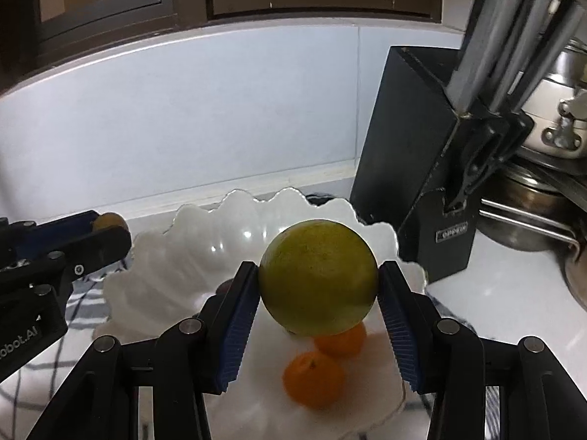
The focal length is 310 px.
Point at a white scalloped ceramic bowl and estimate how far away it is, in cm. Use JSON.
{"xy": [181, 263], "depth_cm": 29.6}
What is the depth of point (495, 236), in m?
0.35
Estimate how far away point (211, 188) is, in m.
0.38
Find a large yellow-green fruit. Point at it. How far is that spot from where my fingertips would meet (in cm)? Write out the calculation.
Where the fingertips would meet: at (321, 269), depth ≈ 12.9 cm
Large yellow-green fruit: at (318, 270), depth ≈ 10.0 cm
Forward = object depth − fingertip depth = 10.0 − 12.9 = -2.9 cm
Right of the fingertips ≈ -0.1 cm
Down from the fingertips ≈ -0.8 cm
Straight-line distance = √(forward² + right² + down²) = √((-2.9)² + (-0.1)² + (-0.8)²) = 3.0 cm
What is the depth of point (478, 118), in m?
0.19
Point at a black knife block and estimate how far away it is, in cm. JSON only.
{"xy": [408, 168], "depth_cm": 25.7}
